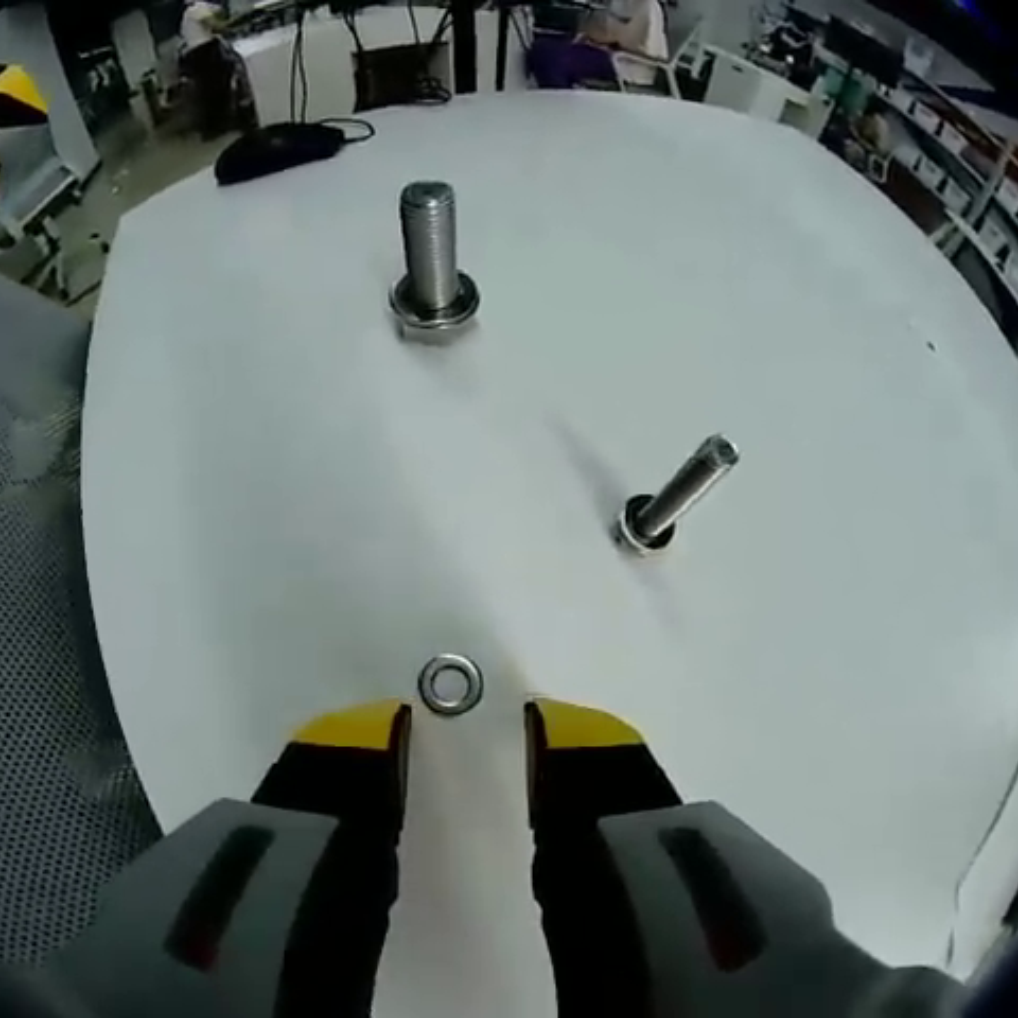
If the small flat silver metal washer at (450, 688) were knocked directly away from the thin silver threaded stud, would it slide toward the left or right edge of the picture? Left.
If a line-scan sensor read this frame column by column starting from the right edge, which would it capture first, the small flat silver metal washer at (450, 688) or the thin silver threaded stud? The thin silver threaded stud.
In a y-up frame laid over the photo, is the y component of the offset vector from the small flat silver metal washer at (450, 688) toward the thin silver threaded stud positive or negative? Positive.
